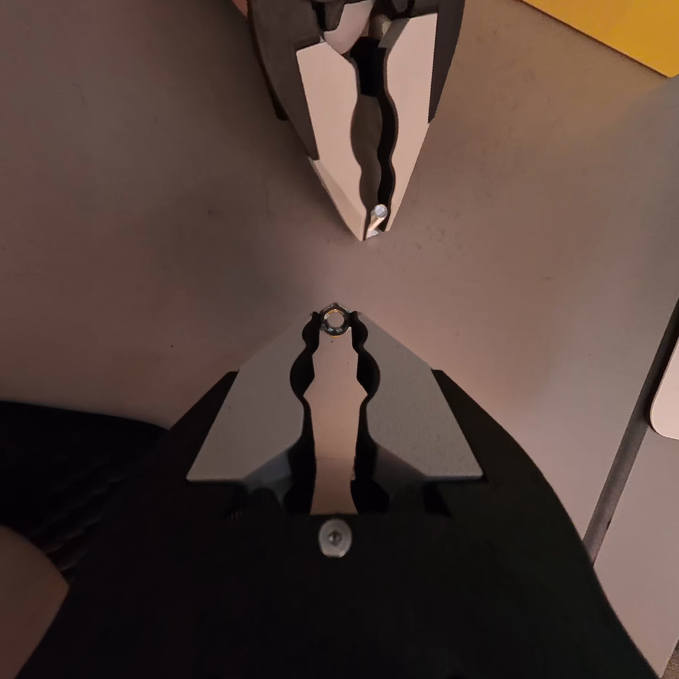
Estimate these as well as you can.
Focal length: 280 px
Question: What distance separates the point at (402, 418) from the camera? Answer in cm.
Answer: 7.8

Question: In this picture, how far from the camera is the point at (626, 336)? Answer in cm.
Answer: 25.4

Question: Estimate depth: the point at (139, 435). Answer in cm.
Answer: 19.9

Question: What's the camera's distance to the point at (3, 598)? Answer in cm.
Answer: 20.9

